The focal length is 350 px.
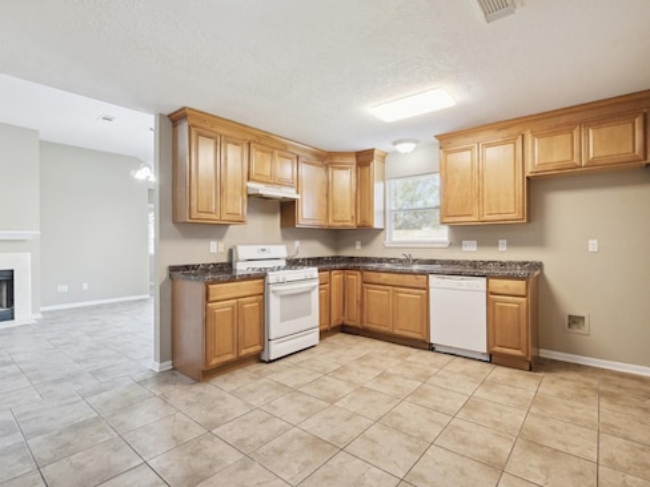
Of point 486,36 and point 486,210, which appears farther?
point 486,210

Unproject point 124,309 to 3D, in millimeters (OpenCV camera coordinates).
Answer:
(-3623, 1192, 6376)

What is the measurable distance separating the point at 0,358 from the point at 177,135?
3100 mm

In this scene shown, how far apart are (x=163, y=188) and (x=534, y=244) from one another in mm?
3957

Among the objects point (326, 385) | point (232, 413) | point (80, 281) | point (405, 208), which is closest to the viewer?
point (232, 413)

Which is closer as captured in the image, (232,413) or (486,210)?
(232,413)

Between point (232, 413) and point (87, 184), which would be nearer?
point (232, 413)

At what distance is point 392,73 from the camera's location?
2.65 meters

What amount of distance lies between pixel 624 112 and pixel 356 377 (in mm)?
3371

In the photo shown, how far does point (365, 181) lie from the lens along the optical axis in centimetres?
499

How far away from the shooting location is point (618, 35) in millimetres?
2150

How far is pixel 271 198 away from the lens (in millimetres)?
4498

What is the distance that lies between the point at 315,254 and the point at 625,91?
12.7 feet

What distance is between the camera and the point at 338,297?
15.3 feet

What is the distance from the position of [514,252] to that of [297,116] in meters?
2.82

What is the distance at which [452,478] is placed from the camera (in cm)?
185

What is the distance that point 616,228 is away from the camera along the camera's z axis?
3327 mm

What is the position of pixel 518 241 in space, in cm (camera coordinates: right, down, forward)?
(217, -2, 389)

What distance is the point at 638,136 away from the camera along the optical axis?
2985 millimetres

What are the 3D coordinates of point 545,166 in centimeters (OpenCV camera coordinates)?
(220, -76, 345)

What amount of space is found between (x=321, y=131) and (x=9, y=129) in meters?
4.73

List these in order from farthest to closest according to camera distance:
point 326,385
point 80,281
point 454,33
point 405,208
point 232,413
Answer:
point 80,281 → point 405,208 → point 326,385 → point 232,413 → point 454,33

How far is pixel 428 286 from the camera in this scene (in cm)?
395
